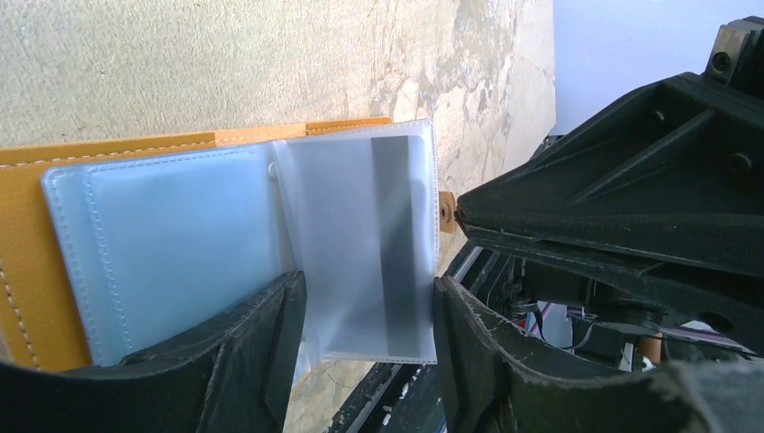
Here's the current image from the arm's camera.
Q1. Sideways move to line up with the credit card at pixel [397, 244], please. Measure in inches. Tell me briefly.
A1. Around 0.4 inches right.

